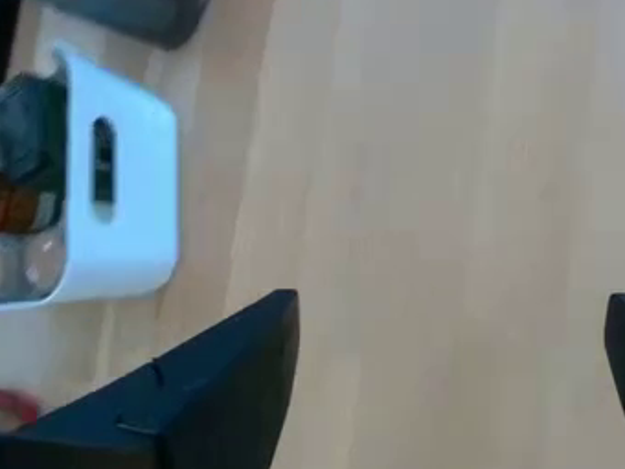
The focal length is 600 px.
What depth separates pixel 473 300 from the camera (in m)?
0.282

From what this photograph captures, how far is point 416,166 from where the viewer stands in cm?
30.4

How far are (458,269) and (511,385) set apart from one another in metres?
0.060

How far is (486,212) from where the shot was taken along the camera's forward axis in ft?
0.926

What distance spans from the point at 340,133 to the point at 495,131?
8.7 cm

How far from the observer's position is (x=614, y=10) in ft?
0.845

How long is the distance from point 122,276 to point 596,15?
0.281 metres

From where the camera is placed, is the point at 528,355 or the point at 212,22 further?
the point at 212,22

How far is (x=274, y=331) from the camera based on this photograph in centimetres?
9.2

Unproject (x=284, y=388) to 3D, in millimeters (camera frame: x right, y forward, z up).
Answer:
(-4, 99, -25)

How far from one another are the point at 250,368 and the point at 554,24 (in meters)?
0.256

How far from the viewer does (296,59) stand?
0.349 meters

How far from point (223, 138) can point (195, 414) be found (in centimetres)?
31.4

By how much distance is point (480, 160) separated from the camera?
11.26 inches

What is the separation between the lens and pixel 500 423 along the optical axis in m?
0.270

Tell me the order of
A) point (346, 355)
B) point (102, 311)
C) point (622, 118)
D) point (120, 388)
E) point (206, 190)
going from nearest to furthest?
point (120, 388) < point (622, 118) < point (346, 355) < point (206, 190) < point (102, 311)

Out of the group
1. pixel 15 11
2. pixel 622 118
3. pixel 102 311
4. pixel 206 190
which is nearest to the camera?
pixel 622 118

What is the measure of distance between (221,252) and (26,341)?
0.577 ft

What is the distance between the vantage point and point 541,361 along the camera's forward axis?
0.862ft

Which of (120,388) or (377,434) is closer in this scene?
(120,388)

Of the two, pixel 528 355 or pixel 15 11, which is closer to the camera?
pixel 528 355

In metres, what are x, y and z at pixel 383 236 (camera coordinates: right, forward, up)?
(0.038, 0.310, -0.001)

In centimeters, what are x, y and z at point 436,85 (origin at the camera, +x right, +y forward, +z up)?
(6.5, 30.1, 7.7)
